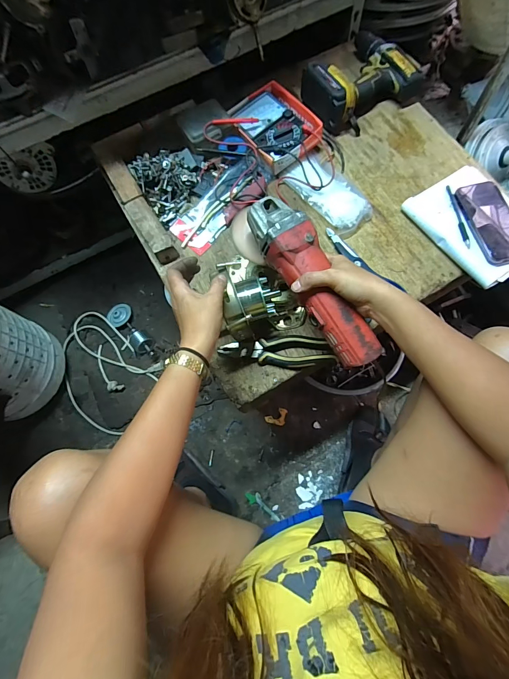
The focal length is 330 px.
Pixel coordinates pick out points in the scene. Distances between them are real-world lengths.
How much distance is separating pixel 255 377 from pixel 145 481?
0.843 ft

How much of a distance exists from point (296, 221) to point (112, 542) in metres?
0.398

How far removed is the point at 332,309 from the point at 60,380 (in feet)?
2.442

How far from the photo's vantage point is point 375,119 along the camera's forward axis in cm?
69.0

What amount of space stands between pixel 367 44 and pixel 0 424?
120.8 cm

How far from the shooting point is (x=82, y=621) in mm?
241

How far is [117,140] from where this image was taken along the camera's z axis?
669 mm

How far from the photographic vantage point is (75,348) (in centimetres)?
92.5

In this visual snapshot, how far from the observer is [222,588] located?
11.07 inches

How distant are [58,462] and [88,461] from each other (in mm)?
29

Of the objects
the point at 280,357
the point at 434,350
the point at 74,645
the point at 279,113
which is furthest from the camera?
the point at 279,113

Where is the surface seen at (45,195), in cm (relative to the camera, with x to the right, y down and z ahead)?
(-50.5, -35.0, 83.7)

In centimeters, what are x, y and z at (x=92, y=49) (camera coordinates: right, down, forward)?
(-28.1, -50.6, 59.9)

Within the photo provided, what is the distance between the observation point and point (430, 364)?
1.189 feet

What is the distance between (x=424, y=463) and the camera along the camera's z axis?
1.389 feet

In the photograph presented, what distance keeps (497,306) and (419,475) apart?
22.75 inches

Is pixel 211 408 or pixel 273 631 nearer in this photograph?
pixel 273 631

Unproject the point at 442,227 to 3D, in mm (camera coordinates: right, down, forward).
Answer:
(341, -203, 586)

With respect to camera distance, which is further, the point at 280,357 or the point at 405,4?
the point at 405,4

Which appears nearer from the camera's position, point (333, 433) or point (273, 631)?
point (273, 631)

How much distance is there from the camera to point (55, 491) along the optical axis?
1.133 ft

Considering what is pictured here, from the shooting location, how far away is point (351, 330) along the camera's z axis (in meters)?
0.418

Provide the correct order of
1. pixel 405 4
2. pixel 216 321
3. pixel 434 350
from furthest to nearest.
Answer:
pixel 405 4 → pixel 216 321 → pixel 434 350
